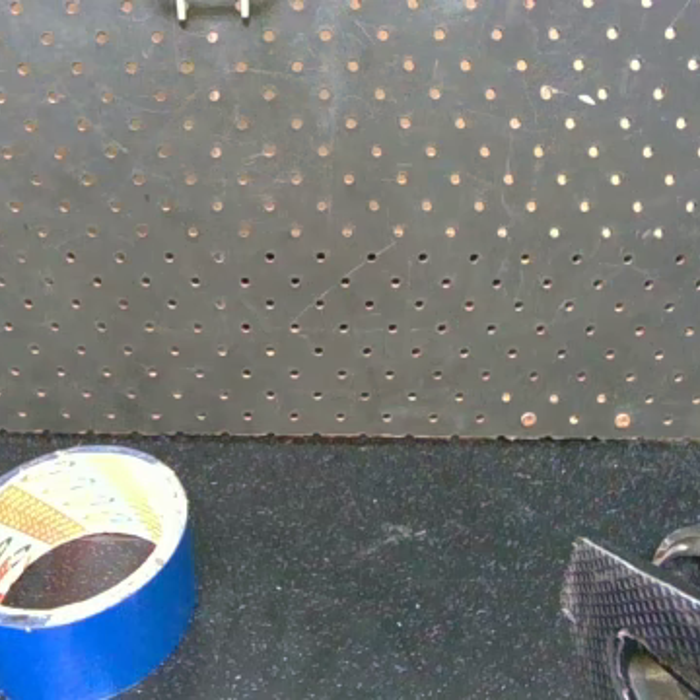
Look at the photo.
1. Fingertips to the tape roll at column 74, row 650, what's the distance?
150 mm
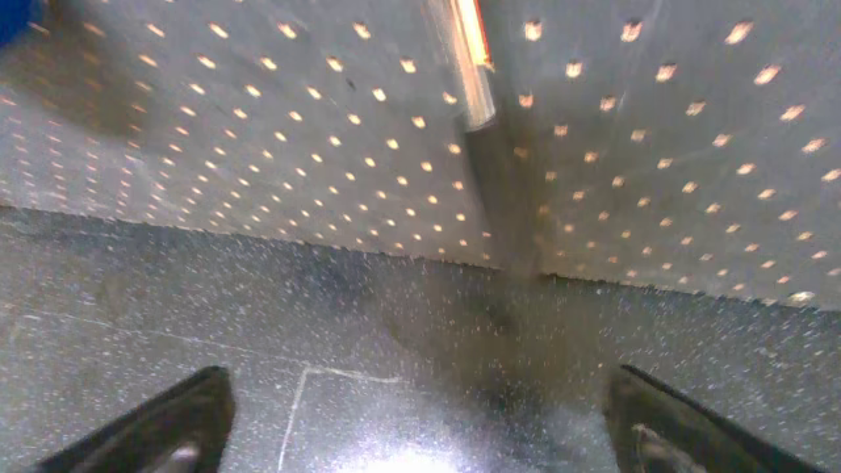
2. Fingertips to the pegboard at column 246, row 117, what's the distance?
139 mm
